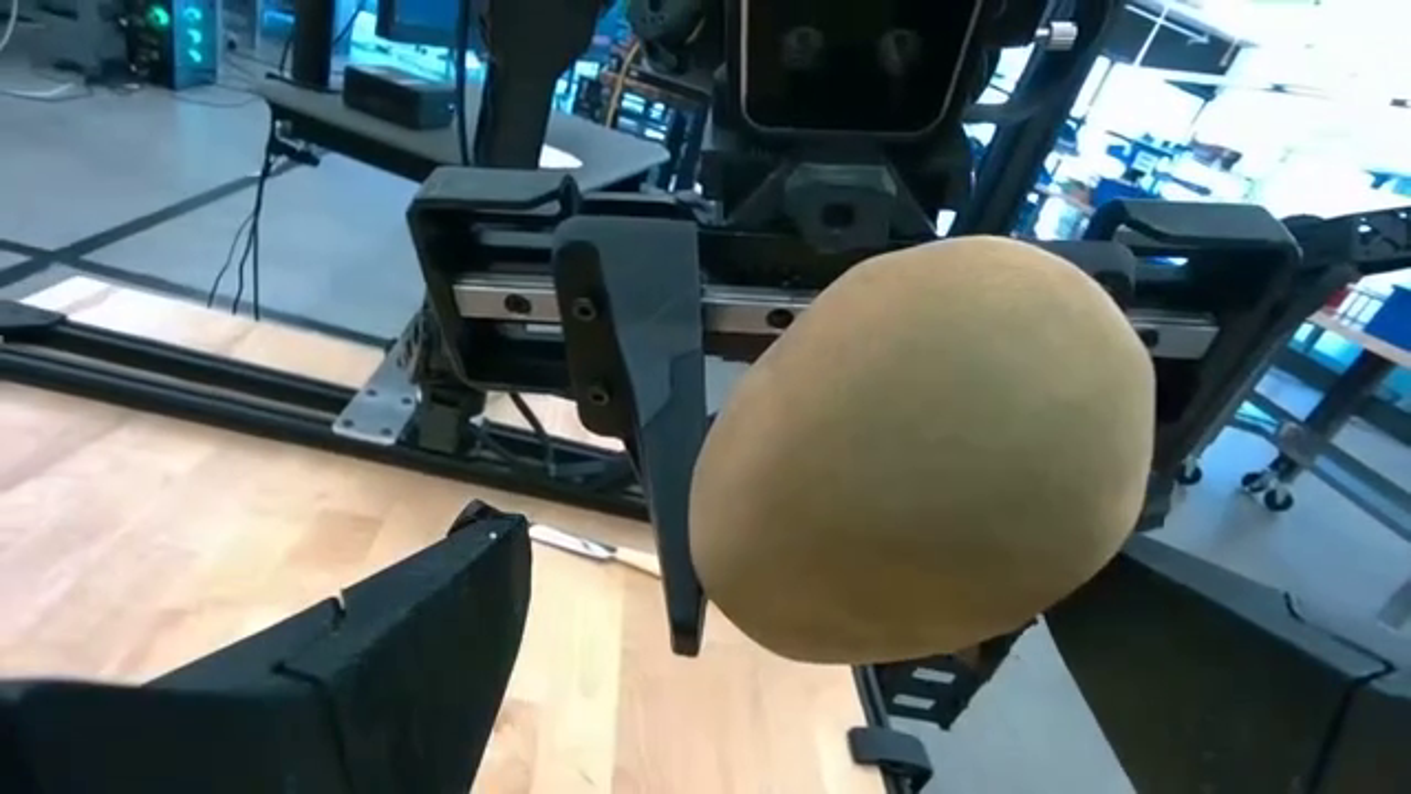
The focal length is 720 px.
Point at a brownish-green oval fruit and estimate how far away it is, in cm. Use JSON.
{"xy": [918, 488], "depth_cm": 7.3}
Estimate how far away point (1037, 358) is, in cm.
7.0
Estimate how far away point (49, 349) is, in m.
0.569
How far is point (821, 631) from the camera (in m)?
0.087
